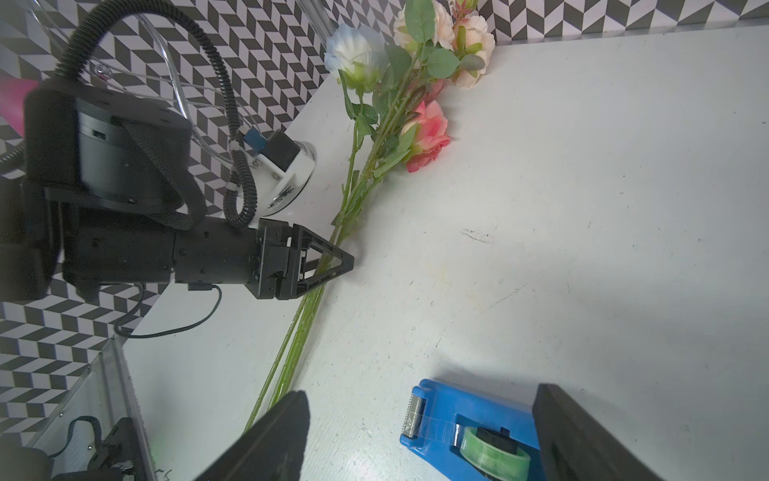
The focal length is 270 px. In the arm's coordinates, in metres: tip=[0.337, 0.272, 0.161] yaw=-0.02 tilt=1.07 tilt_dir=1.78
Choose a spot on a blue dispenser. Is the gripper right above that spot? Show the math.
Blue dispenser: pixel (447, 410)
Spot straight below the gripper: (469, 416)
Error right in the picture ≈ -0.017 m
Error up in the picture ≈ 0.005 m
Picture right, in the arm's axes = (cos(yaw), sin(yaw)) = (cos(-0.02), sin(-0.02)) = (1.000, -0.020)
Picture up, in the arm's axes = (-sin(yaw), cos(yaw)) = (0.020, 1.000)
Move = error right × picture right + error up × picture up = -0.017 × (1.000, -0.020) + 0.005 × (0.020, 1.000) = (-0.017, 0.005) m
Goal = tip + move = (0.337, 0.272) + (-0.017, 0.005) = (0.320, 0.277) m
Distance to move = √((-0.017)² + 0.005²) = 0.018 m
Lined up (within 0.02 m)? 0.018 < 0.02, so yes
